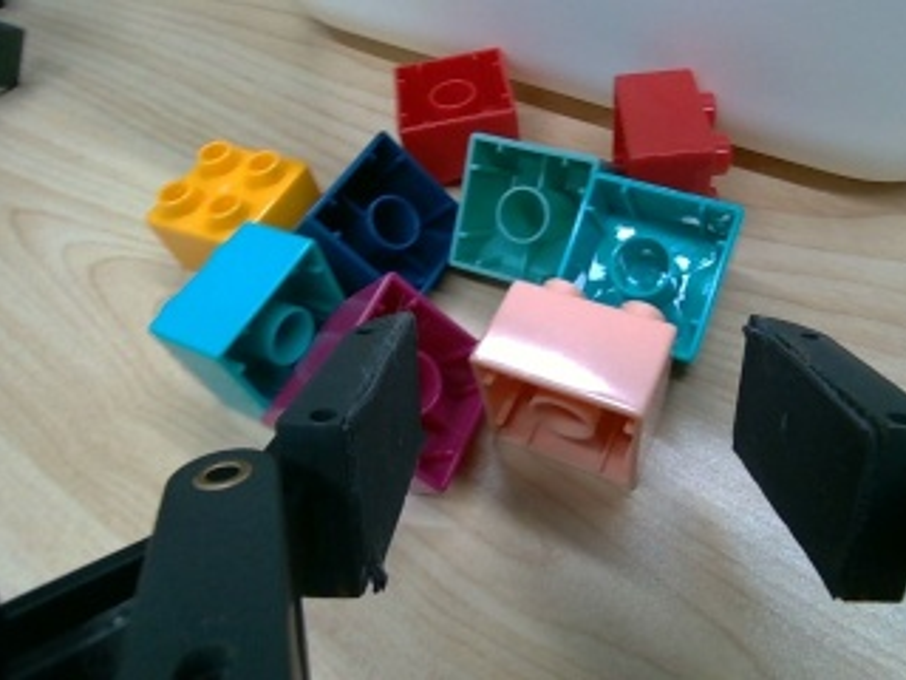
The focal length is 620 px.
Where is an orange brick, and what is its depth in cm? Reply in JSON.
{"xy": [244, 185], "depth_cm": 16.0}
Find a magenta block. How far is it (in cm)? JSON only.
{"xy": [451, 406], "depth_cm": 12.9}
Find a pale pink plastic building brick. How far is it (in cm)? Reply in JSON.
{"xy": [573, 355], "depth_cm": 10.5}
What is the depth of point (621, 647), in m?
0.107
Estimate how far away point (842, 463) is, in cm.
7.4
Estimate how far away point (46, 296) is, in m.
0.171
